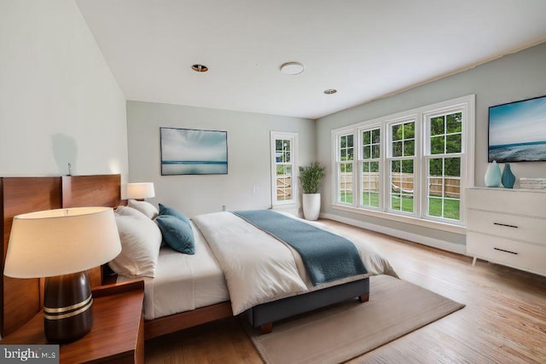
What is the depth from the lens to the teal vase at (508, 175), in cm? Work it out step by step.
Edge pixels: (508, 163), (508, 188)
True size across the view ~ 28.6 cm
Size in pixels = 188 - 163 = 25 px
Focal length ~ 240 px
Distance from the camera = focal length * true size / size in pixels = 240 * 28.6 / 25 = 274.6 cm
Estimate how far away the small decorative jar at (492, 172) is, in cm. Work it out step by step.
Edge pixels: (493, 160), (492, 187)
True size across the view ~ 31.4 cm
Size in pixels = sqrt((493 - 492)**2 + (187 - 160)**2) = 27 px
Distance from the camera = focal length * true size / size in pixels = 240 * 31.4 / 27 = 279.1 cm
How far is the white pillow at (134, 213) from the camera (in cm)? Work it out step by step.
Edge pixels: (114, 210), (149, 218)
True size across the view ~ 31.6 cm
Size in pixels = sqrt((149 - 114)**2 + (218 - 210)**2) = 36 px
Distance from the camera = focal length * true size / size in pixels = 240 * 31.6 / 36 = 210.7 cm
